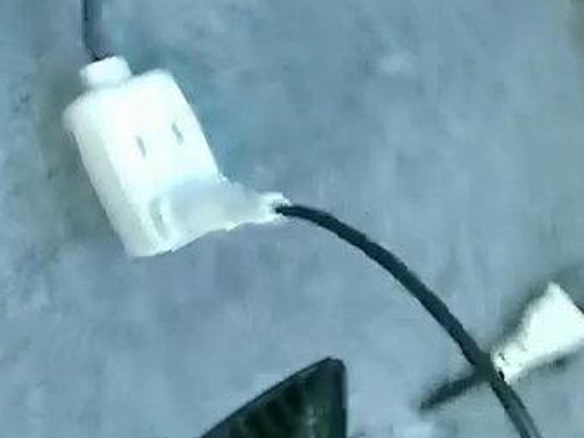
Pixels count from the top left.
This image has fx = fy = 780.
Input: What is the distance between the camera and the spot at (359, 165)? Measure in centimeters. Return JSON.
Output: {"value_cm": 26.0}
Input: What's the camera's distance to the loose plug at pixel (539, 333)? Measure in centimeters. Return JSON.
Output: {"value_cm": 26.4}
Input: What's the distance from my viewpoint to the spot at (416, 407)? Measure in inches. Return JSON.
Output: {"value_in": 10.7}
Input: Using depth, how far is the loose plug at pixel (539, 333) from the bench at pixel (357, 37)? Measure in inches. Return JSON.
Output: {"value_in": 4.7}
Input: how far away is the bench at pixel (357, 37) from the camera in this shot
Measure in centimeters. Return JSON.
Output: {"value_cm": 25.5}
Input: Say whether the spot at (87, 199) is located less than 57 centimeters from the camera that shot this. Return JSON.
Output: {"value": true}
